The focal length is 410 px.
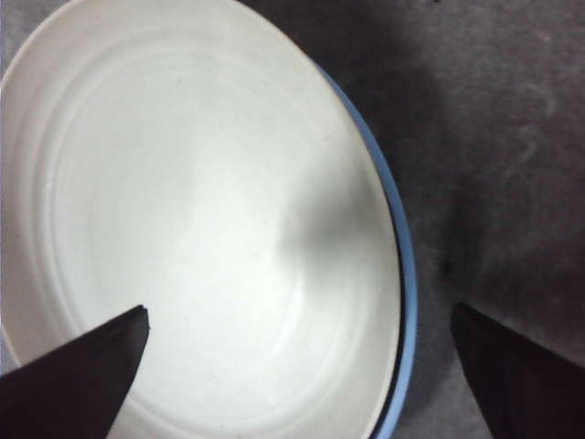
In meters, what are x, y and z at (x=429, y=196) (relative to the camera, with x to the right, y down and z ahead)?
(0.043, -0.007, 0.139)

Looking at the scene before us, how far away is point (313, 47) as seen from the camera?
15.6 cm

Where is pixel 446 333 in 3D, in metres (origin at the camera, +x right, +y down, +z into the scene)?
(0.049, 0.039, 0.138)

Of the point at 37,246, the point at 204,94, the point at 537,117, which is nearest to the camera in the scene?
the point at 537,117

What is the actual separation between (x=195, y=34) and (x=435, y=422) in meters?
0.162

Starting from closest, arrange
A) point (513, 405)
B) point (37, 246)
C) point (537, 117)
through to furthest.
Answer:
point (513, 405) → point (537, 117) → point (37, 246)

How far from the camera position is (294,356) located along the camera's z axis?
15.9 centimetres

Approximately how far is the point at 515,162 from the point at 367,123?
5.0 centimetres

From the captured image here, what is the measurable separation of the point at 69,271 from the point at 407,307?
0.175 meters

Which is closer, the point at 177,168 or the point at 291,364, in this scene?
the point at 291,364

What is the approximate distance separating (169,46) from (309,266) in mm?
101

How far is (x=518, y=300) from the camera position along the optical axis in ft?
0.418

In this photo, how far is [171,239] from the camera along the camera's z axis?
18.7cm

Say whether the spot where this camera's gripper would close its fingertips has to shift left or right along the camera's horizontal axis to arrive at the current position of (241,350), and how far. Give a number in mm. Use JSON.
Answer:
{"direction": "left", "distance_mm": 25}

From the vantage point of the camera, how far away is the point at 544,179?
123 millimetres

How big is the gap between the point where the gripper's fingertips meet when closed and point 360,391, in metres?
0.036

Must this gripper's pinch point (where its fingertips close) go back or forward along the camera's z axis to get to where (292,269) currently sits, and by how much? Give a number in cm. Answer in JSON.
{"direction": "forward", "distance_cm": 3.4}

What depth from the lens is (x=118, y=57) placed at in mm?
173

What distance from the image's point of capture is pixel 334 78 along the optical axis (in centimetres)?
15.3

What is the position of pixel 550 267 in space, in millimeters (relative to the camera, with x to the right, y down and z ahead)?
(74, 15, 123)

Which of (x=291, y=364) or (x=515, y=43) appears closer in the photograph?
(x=515, y=43)

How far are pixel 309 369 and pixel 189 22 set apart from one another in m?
0.136

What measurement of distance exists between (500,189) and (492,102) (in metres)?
0.027

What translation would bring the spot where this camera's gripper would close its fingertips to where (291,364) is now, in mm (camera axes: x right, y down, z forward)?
(-4, 27, 38)

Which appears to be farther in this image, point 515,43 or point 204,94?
point 204,94

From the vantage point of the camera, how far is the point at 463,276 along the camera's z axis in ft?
0.442

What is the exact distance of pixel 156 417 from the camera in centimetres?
19.6
